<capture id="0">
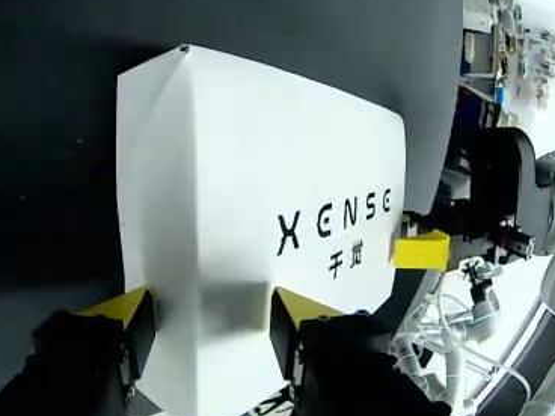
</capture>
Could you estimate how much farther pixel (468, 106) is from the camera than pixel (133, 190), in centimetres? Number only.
333.0

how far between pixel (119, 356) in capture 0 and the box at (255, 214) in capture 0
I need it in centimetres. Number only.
6.4

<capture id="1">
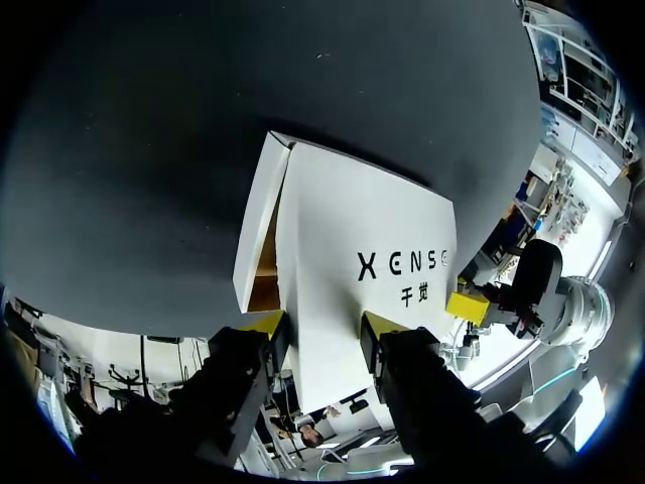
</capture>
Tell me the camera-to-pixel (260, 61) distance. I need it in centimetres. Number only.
8.9

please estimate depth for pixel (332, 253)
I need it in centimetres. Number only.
11.4

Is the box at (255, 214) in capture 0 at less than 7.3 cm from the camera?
No

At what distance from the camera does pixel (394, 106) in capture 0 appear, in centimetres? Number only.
30.0

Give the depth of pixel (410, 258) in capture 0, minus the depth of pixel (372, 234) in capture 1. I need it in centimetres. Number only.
13.4

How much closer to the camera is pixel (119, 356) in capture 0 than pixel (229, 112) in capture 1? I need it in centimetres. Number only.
3.2

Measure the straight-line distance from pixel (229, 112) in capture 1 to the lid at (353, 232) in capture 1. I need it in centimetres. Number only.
10.5

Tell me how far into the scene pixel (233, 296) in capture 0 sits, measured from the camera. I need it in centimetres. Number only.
10.9

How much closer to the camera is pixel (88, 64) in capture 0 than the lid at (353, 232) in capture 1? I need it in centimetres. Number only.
3.5

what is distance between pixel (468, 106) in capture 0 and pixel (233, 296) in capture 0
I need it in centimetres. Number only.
435.9

